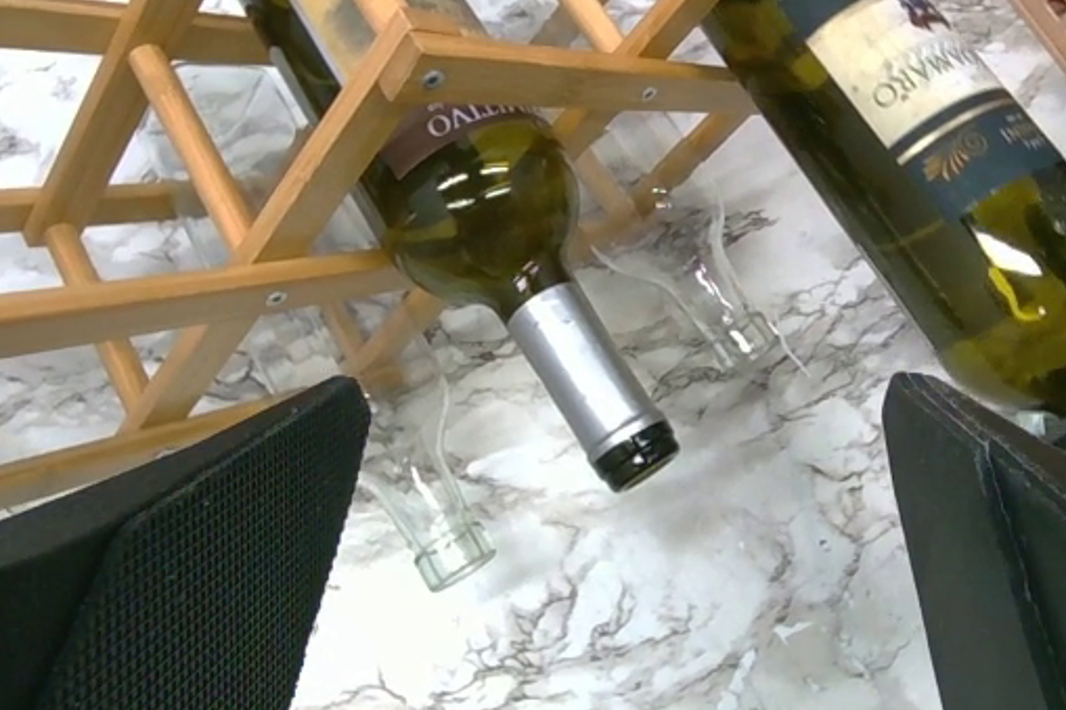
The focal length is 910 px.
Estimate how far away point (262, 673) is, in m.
0.110
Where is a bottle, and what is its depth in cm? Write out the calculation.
Pixel: (989, 237)
Endpoints: (846, 232), (1011, 96)
Size in the image = sqrt((1011 - 846)**2 + (232 - 96)**2) = 214 px
Physical size ~ 7.1 cm
Depth = focal length * physical size / size in the image = 910 * 7.1 / 214 = 30.2 cm
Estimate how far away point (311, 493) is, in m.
0.125
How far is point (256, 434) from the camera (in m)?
0.110
